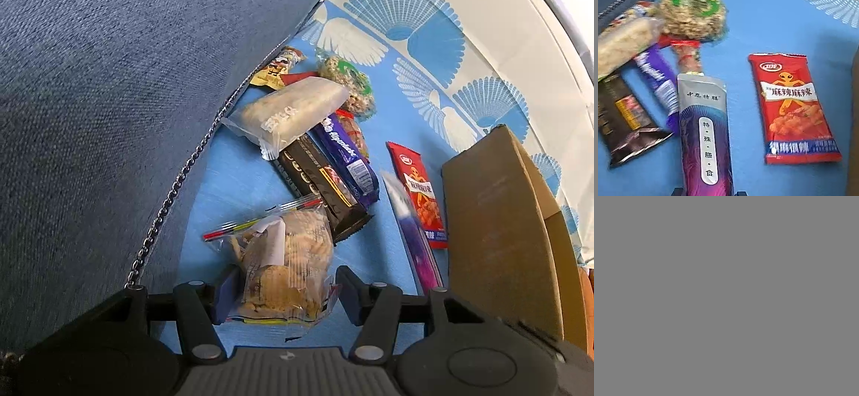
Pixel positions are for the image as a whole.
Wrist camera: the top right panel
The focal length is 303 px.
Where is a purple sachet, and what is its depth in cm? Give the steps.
Position in the image: (707, 154)
Edges: (682, 161), (730, 160)
Span in the image = sqrt((730 - 682)^2 + (161 - 160)^2) = 48 px
Actual span: about 2.5 cm
Distance = focal length * actual span / span in the image = 303 * 2.5 / 48 = 15.8 cm
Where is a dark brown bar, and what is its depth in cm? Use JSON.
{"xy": [624, 118], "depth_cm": 24.1}
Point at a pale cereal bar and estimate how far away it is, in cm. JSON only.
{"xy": [604, 57], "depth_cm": 26.4}
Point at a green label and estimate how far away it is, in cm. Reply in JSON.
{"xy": [710, 7], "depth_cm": 34.6}
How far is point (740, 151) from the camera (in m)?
0.247
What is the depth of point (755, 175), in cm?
23.2
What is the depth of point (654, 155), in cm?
24.1
